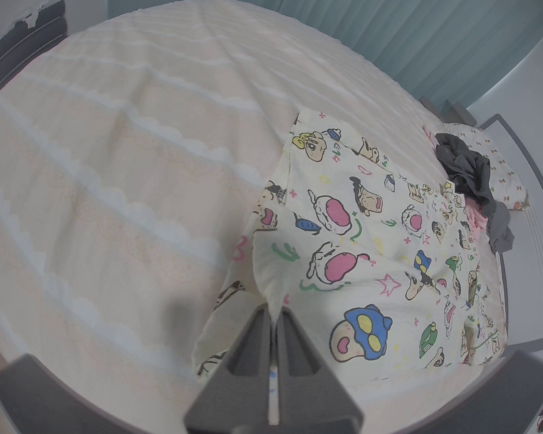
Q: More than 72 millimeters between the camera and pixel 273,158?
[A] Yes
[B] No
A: [A] Yes
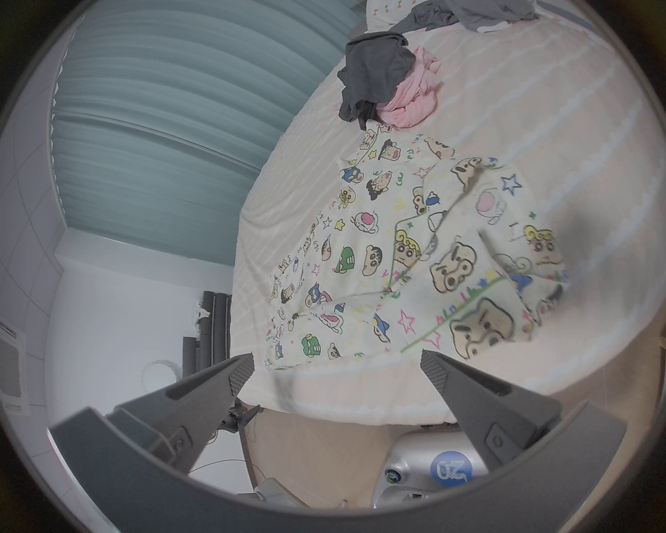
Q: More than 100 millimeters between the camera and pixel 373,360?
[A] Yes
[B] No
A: [A] Yes
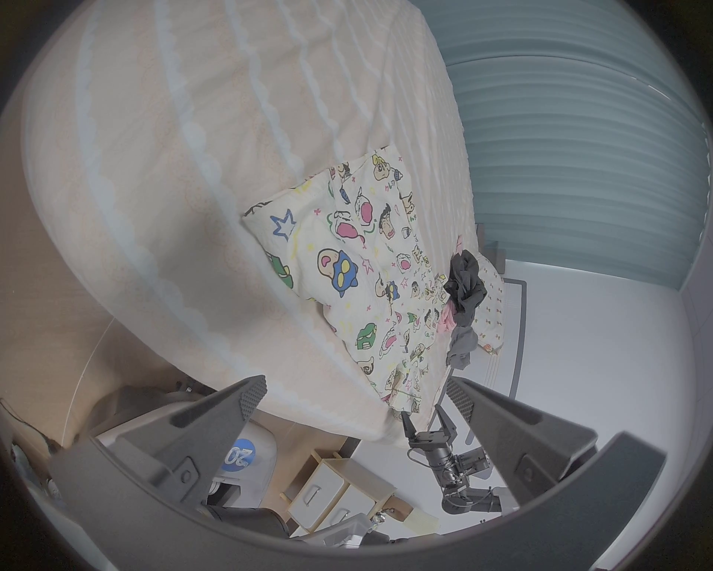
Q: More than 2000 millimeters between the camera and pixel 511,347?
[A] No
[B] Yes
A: [A] No
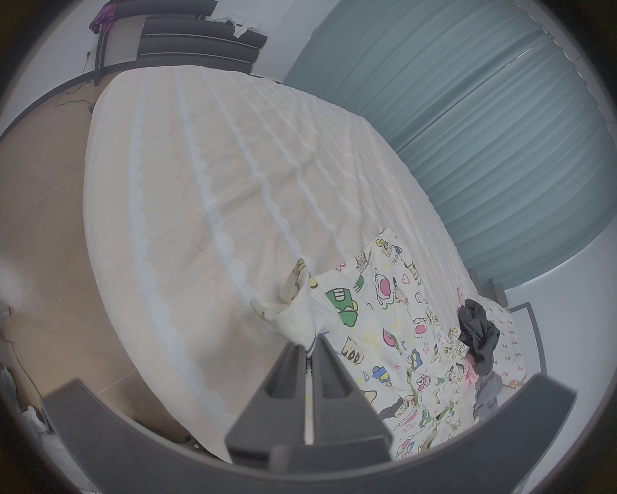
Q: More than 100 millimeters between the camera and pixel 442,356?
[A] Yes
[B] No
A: [A] Yes
